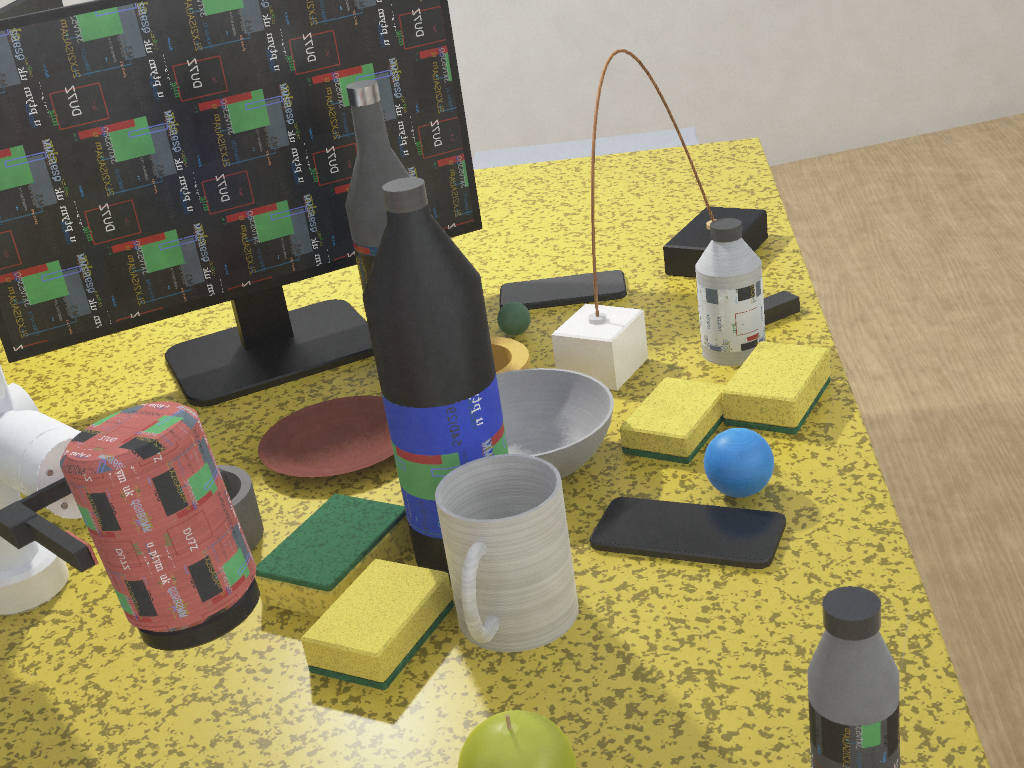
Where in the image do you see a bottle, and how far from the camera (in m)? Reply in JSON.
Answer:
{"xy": [853, 686], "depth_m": 0.698}

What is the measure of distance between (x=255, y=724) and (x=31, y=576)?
0.271 m

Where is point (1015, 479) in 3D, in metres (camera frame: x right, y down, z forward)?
(0.862, 0.163, 2.262)

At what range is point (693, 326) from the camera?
1386mm

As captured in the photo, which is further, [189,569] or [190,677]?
[190,677]

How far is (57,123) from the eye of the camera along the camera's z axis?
128.4 centimetres

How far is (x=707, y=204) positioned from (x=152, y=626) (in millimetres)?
902

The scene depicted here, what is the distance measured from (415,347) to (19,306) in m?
0.582

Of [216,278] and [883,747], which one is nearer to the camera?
[883,747]

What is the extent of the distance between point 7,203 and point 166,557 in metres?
0.636

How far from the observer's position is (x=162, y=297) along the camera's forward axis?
139.0 cm

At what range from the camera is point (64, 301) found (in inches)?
53.14

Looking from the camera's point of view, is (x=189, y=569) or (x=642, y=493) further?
(x=642, y=493)

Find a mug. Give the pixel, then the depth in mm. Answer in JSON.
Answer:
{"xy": [508, 551], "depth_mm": 908}

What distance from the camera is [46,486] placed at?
0.930 meters

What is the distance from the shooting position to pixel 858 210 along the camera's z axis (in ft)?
11.357

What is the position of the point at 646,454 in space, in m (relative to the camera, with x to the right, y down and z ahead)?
(0.118, 0.062, 1.160)

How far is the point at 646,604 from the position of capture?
0.976m

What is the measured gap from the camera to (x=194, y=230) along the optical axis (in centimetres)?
137.8
